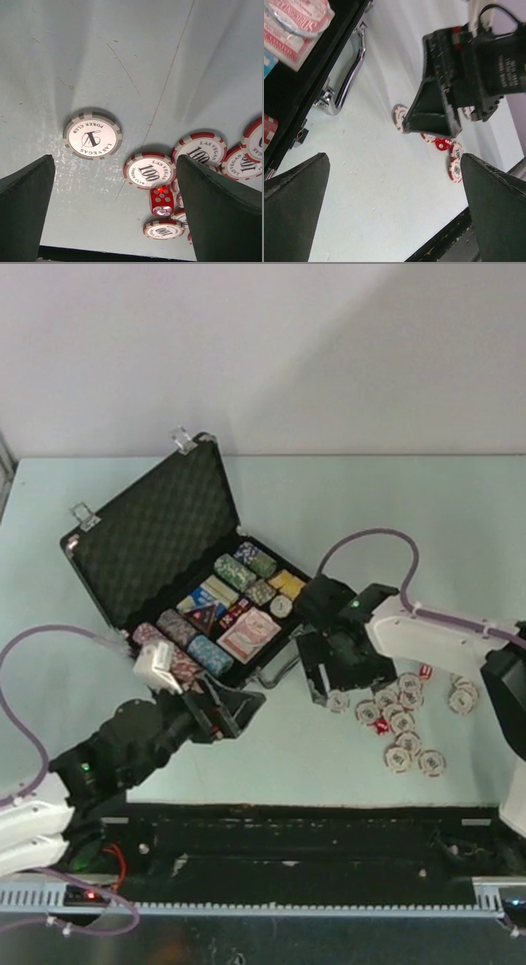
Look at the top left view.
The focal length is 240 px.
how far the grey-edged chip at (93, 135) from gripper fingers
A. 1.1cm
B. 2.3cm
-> B
